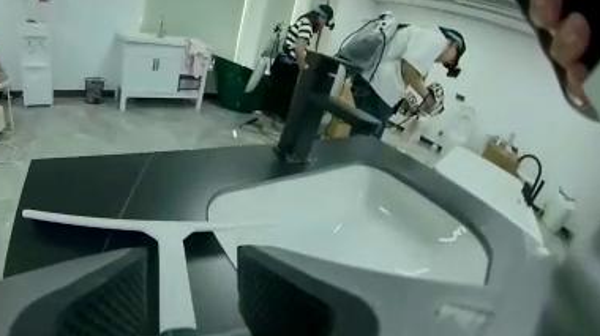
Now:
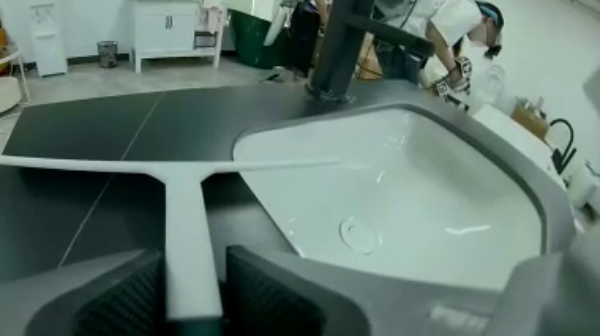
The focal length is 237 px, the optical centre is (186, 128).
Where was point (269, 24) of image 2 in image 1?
[250, 72]
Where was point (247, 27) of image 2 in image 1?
[229, 72]
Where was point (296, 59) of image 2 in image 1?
[274, 105]
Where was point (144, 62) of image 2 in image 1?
[129, 100]
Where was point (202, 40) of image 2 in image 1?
[186, 83]
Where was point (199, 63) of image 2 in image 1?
[182, 105]
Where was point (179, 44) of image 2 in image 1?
[164, 86]
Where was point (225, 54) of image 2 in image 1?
[207, 97]
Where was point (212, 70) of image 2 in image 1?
[194, 112]
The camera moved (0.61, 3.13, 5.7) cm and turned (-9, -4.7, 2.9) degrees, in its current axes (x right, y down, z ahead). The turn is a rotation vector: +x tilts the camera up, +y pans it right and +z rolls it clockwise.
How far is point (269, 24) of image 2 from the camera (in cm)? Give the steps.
Match in image 1: (250, 72)
Lens distortion: too large to triangulate
Depth ≈ 239.2 cm
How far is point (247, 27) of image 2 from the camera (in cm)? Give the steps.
Match in image 1: (229, 72)
Lens distortion: too large to triangulate
Depth ≈ 254.4 cm
